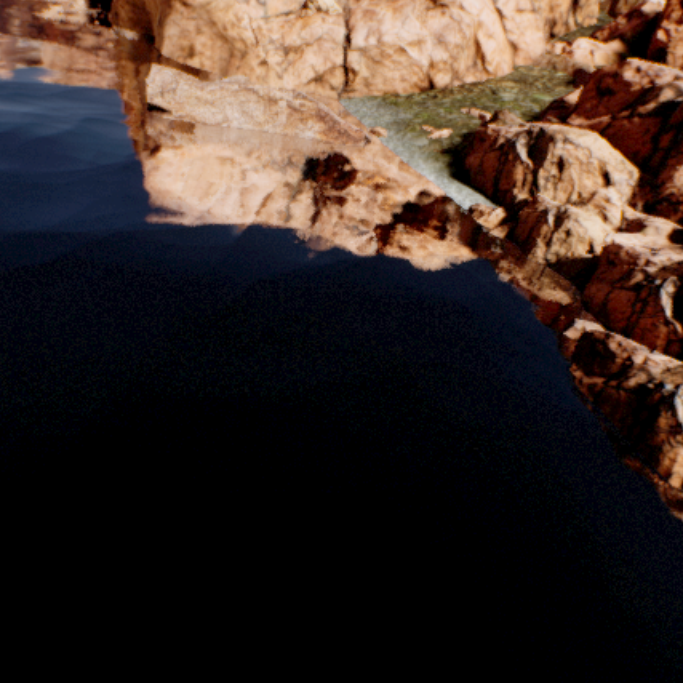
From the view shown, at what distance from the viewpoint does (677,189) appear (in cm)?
2184

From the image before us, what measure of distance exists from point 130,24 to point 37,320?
42.7 metres

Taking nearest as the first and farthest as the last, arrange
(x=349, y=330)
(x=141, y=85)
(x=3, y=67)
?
1. (x=349, y=330)
2. (x=3, y=67)
3. (x=141, y=85)

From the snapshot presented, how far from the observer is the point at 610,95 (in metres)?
27.3

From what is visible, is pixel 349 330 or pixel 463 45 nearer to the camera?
pixel 349 330

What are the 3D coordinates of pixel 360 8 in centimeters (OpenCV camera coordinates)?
(174, -2985, 4403)

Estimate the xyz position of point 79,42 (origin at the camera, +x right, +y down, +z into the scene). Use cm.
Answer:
(-1848, -2114, 3498)

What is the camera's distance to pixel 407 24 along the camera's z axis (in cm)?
3934

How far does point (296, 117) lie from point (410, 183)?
25.7 ft

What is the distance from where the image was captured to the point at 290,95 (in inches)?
1117

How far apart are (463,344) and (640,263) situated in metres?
8.18

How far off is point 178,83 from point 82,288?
57.9ft

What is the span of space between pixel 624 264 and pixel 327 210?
1162 cm

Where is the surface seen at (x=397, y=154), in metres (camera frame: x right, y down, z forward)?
(3.46, -11.56, 30.77)

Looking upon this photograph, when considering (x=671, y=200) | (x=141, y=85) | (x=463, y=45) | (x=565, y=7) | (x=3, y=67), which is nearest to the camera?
(x=671, y=200)

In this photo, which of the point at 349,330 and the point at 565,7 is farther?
the point at 565,7

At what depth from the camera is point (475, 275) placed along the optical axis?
19336mm

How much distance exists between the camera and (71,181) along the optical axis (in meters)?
17.8

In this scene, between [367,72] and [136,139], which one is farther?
[367,72]

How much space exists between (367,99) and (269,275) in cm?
2900

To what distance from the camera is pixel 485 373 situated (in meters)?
14.4

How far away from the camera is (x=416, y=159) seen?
98.6ft

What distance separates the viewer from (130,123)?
24.0 metres
